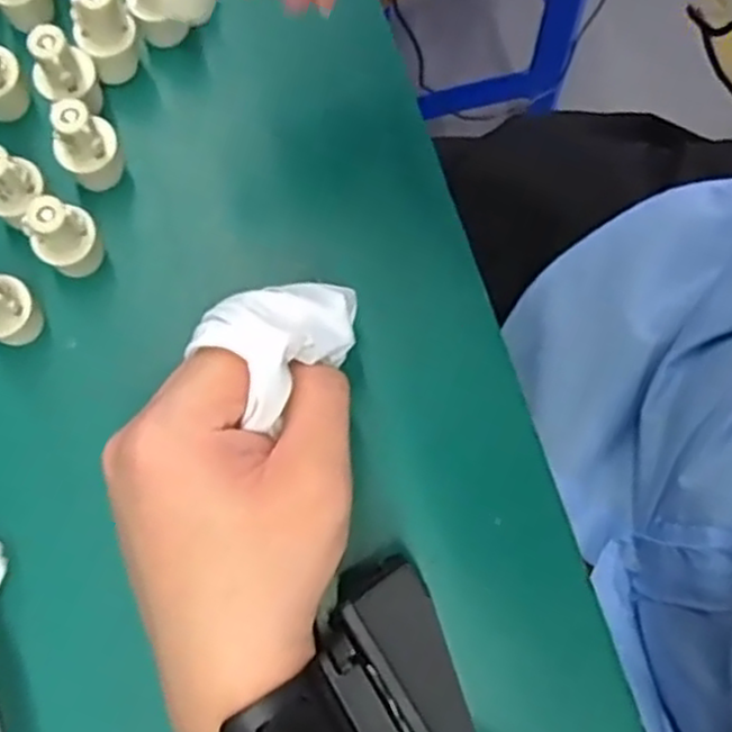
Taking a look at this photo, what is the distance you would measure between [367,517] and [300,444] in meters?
0.070

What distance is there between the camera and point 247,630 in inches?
9.14

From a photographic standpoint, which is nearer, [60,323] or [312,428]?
[312,428]

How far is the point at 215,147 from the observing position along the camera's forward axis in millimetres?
332

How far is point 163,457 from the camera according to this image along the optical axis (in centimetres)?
22.7

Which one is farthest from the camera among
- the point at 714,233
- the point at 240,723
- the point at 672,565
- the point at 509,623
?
the point at 714,233

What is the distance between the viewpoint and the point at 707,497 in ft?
1.113

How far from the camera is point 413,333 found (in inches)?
12.53

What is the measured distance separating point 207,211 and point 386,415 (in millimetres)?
112

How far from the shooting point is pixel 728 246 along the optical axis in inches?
15.53

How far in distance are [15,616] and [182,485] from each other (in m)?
0.109

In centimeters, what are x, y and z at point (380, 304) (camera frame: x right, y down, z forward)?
(0.6, -2.5, 32.1)

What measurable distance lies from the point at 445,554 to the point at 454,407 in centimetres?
5.6

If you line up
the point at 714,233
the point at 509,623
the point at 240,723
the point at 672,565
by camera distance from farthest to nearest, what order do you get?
the point at 714,233 → the point at 672,565 → the point at 509,623 → the point at 240,723

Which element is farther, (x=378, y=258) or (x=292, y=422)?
(x=378, y=258)

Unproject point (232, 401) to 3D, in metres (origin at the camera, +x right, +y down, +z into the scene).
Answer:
(-0.040, 0.011, 0.238)

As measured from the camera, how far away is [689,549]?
330mm

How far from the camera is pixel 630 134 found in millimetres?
478

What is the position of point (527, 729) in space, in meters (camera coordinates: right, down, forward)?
(0.058, 0.131, 0.292)

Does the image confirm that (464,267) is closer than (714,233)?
Yes

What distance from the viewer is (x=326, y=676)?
251 millimetres

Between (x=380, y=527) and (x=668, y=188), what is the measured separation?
24.9 cm

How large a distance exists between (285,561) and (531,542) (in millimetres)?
114
